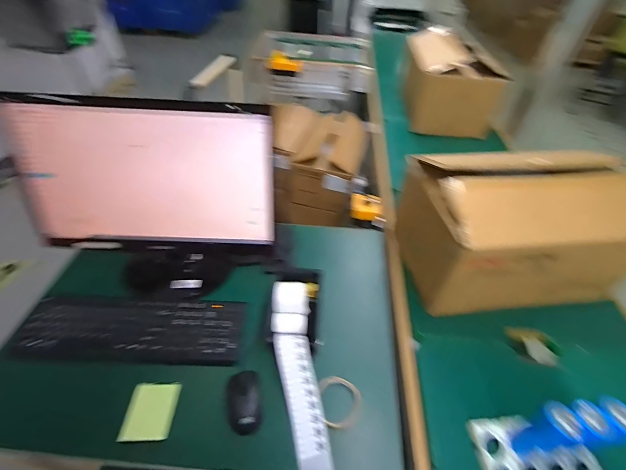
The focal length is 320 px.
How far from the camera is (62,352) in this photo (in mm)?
645

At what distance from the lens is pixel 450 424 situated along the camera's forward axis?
64.0 centimetres

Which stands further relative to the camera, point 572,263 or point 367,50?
point 367,50

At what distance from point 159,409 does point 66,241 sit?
43.4 cm

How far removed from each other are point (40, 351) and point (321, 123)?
4.730ft

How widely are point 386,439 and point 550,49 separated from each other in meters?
1.382

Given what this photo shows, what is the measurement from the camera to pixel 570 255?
0.563m

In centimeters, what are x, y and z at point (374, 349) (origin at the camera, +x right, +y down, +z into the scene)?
(15.9, 29.4, 80.2)

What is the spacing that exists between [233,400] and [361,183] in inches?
42.98

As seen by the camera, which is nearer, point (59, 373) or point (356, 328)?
point (59, 373)

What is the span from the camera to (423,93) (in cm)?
120.2

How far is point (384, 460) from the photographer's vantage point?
680 millimetres

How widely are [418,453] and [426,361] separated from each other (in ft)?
0.763

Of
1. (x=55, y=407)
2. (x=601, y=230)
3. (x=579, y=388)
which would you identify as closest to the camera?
(x=601, y=230)

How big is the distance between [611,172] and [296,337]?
725 mm

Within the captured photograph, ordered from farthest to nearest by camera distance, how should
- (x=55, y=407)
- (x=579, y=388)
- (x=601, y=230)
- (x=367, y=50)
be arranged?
(x=367, y=50)
(x=579, y=388)
(x=55, y=407)
(x=601, y=230)

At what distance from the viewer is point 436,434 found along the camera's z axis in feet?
2.120

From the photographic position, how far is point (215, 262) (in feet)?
2.618

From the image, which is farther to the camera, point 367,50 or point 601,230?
point 367,50

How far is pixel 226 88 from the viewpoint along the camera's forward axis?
1687 millimetres

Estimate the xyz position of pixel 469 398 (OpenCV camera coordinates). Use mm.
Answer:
(325, 340, 641)

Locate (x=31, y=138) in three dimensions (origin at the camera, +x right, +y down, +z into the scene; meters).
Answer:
(-0.554, -0.189, 0.643)

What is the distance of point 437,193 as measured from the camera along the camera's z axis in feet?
1.976
